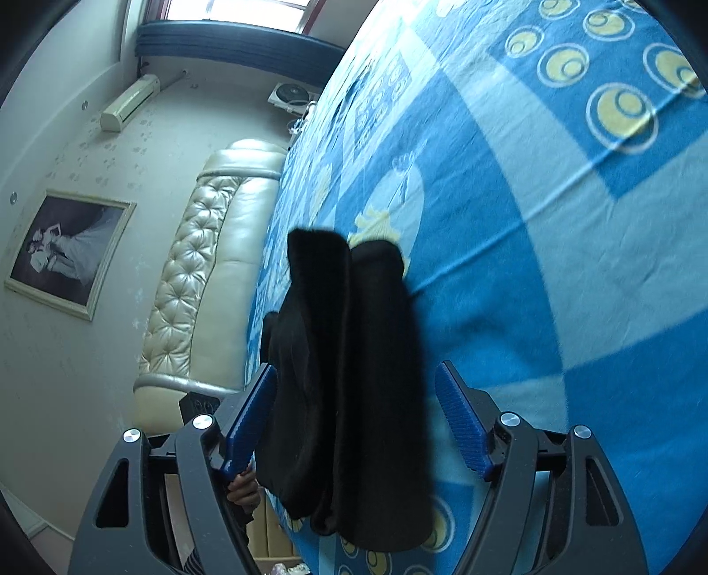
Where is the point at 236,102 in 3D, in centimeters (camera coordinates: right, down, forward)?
(-122.6, -197.9, 200.8)

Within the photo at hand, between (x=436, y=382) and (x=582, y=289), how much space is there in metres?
0.071

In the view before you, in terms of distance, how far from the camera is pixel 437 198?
0.154 metres

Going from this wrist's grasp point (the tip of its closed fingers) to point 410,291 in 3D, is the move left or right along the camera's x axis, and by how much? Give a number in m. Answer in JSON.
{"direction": "right", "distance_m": 0.032}

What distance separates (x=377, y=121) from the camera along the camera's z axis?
0.279m

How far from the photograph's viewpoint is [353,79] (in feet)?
1.569

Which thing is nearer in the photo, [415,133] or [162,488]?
[162,488]

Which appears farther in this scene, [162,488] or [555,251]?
[555,251]

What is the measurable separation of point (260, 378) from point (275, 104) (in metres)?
2.722

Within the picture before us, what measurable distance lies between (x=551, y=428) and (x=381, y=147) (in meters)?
0.279

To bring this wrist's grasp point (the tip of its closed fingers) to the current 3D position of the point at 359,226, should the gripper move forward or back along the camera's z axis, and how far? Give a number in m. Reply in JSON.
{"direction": "forward", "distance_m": 0.134}

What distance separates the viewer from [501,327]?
10.0cm

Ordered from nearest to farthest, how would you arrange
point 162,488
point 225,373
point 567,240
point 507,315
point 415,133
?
point 162,488
point 567,240
point 507,315
point 415,133
point 225,373

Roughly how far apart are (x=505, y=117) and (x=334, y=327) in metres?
0.155

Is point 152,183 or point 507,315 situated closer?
point 507,315

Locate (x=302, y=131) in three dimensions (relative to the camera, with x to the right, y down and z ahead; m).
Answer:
(-0.381, -1.140, 1.567)

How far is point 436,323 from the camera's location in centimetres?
13.8

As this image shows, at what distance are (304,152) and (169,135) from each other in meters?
1.808

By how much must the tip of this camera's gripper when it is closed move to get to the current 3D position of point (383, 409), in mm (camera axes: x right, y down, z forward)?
(12, 20, 1)

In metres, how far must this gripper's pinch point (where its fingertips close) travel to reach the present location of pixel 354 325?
0.033

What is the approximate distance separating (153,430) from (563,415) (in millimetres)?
1382

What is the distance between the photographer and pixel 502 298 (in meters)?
0.102

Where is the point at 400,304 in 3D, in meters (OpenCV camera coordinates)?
(0.024, 0.004, 0.152)

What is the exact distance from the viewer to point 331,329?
15.6cm

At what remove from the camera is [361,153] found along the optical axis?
1.011 ft

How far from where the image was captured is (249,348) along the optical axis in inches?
41.45

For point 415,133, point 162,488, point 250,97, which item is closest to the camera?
point 162,488
